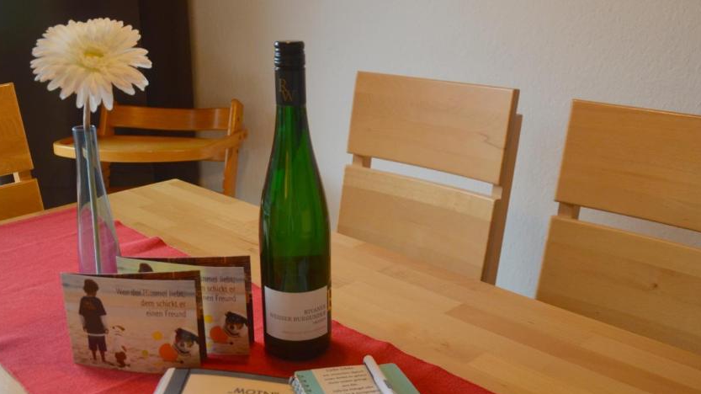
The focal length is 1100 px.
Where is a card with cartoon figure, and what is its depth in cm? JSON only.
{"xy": [135, 320], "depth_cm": 108.9}
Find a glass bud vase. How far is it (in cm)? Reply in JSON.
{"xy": [93, 207], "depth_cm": 115.6}
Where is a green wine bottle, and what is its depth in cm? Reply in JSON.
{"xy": [295, 225], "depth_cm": 116.3}
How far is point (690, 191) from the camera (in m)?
1.289
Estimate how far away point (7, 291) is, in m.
1.316
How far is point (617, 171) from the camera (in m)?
1.349
